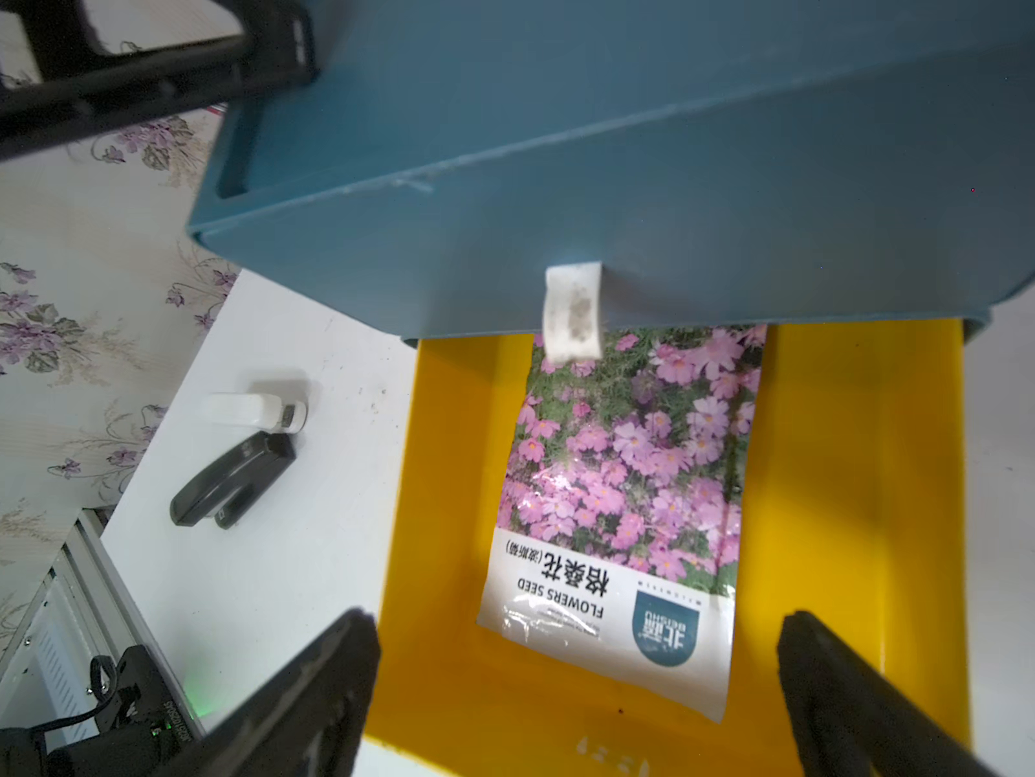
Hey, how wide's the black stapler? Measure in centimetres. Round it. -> roughly 5 centimetres
